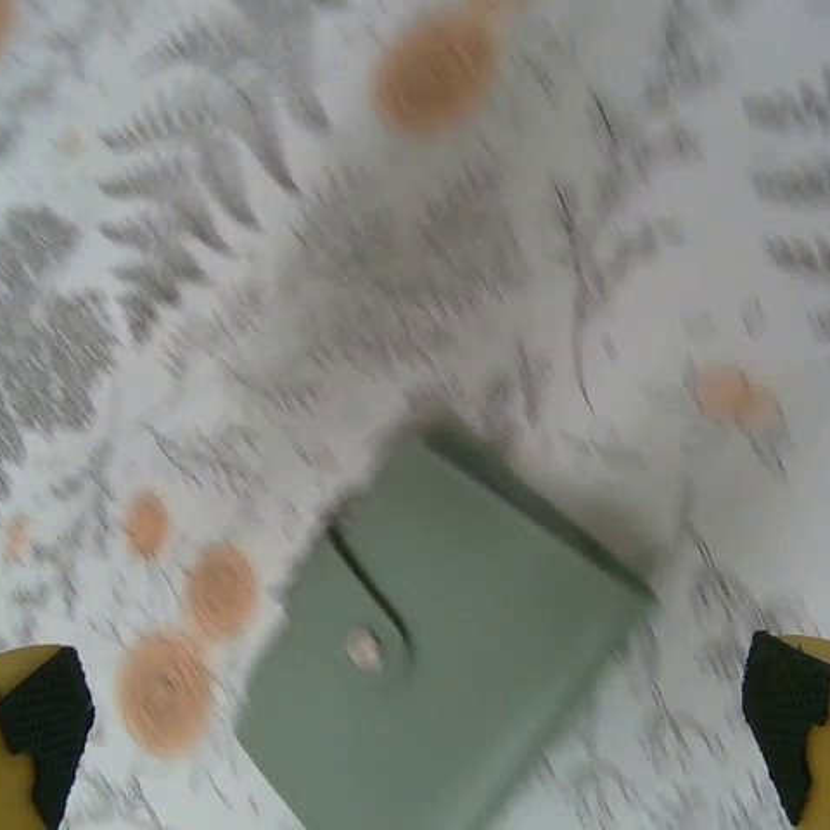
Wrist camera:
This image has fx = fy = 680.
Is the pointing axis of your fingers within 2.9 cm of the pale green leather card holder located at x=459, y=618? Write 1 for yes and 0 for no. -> 0
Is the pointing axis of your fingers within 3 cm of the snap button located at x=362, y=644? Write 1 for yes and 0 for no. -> 0
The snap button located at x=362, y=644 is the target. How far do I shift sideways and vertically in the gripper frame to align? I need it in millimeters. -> left by 13 mm / down by 58 mm
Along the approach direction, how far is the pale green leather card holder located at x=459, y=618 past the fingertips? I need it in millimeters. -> 62 mm
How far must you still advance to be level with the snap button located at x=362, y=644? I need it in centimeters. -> 6.6 cm
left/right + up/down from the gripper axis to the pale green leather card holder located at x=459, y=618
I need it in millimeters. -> right by 12 mm / down by 46 mm
